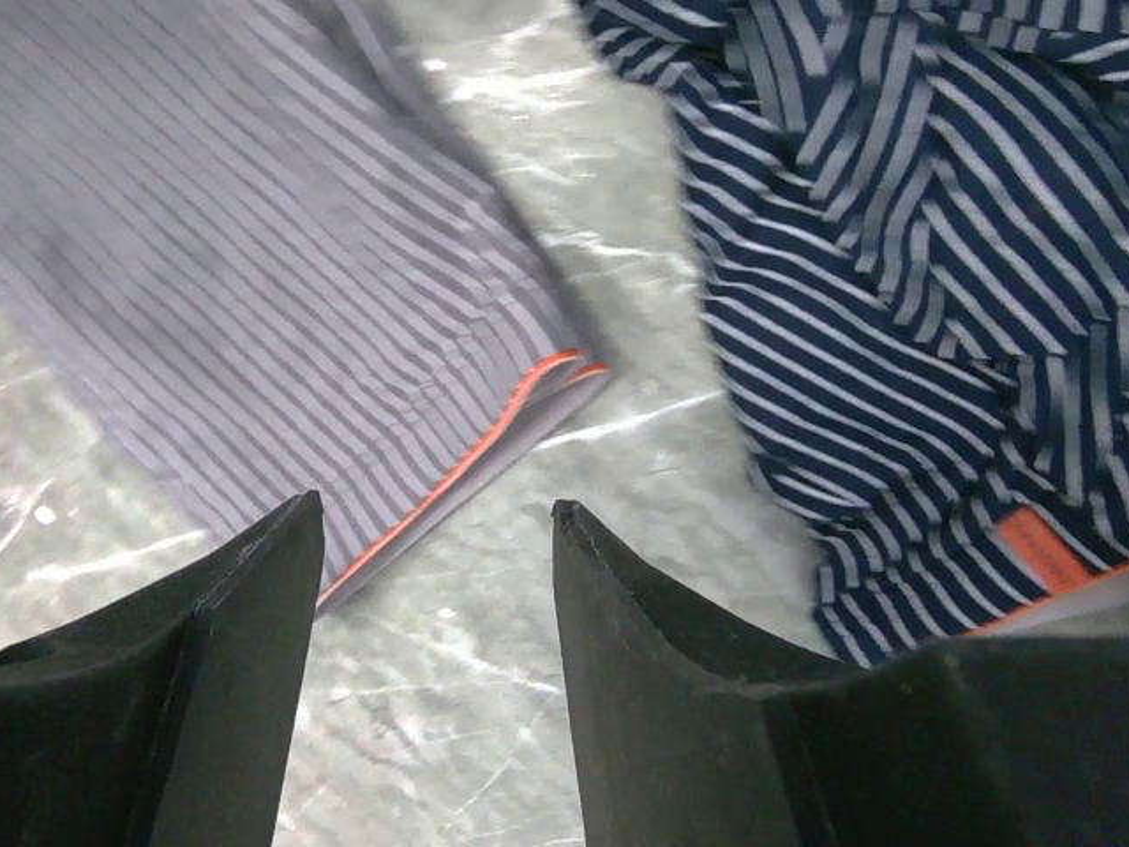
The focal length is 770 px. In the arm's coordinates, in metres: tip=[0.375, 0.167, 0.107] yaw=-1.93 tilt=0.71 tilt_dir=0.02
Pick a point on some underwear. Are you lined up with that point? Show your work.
Underwear: at (186, 168)
Spot straight below the gripper: (537, 418)
Gap right in the picture ≈ -0.120 m
Gap up in the picture ≈ 0.077 m
Picture right, in the arm's axes = (cos(yaw), sin(yaw)) = (cos(-1.93), sin(-1.93)) = (-0.352, -0.936)
Picture up, in the arm's axes = (-sin(yaw), cos(yaw)) = (0.936, -0.352)
Move = gap right × picture right + gap up × picture up = -0.120 × (-0.352, -0.936) + 0.077 × (0.936, -0.352) = (0.114, 0.085) m
New position = tip + move = (0.375, 0.167) + (0.114, 0.085) = (0.489, 0.252) m
Length of the move = √(0.114² + 0.085²) = 0.142 m
Lined up (within 0.02 m)? 0.142 ≥ 0.02, so no
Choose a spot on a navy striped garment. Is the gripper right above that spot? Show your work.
Navy striped garment: at (939, 159)
Spot straight below the gripper: (537, 418)
Gap right in the picture ≈ 0.097 m
Gap up in the picture ≈ 0.072 m
Picture right, in the arm's axes = (cos(yaw), sin(yaw)) = (cos(-1.93), sin(-1.93)) = (-0.352, -0.936)
Picture up, in the arm's axes = (-sin(yaw), cos(yaw)) = (0.936, -0.352)
Move = gap right × picture right + gap up × picture up = 0.097 × (-0.352, -0.936) + 0.072 × (0.936, -0.352) = (0.033, -0.116) m
New position = tip + move = (0.375, 0.167) + (0.033, -0.116) = (0.408, 0.051) m
Length of the move = √(0.033² + (-0.116)²) = 0.121 m
Lined up (within 0.02 m)? 0.121 ≥ 0.02, so no
